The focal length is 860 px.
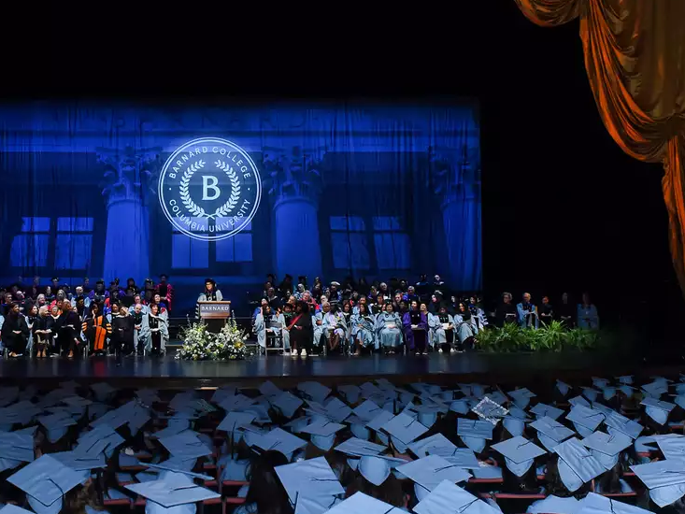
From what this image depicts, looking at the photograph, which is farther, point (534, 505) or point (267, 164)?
point (267, 164)

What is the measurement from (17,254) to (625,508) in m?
15.6

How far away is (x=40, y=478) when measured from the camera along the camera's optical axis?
11.1ft

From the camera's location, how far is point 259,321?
565 inches

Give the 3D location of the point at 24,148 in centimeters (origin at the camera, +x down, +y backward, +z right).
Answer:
(-225, -1710, -655)

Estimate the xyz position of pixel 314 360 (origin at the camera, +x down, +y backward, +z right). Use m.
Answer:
(1.47, -12.26, -0.42)

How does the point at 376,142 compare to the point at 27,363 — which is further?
the point at 376,142

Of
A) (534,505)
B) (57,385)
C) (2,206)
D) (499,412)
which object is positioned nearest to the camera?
(534,505)

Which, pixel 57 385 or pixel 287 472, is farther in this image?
pixel 57 385

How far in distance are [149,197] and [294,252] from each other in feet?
10.4

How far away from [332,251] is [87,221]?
5064 mm

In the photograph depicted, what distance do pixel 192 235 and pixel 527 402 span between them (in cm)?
1158

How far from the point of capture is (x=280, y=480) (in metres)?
3.64

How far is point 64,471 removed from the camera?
3.48 meters

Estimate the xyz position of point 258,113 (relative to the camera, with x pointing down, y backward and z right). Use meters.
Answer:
(-2.97, -17.79, -1.77)

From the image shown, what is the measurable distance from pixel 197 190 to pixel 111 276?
2483mm

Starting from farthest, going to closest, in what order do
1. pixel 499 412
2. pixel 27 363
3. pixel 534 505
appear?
pixel 27 363
pixel 499 412
pixel 534 505

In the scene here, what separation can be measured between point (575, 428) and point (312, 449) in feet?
6.36

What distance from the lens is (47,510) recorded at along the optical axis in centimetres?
312

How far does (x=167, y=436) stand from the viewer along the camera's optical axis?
4.64 meters

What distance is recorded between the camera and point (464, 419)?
5695mm

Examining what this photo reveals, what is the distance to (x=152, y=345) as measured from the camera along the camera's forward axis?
14.2 meters

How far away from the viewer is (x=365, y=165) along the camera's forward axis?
1819 cm
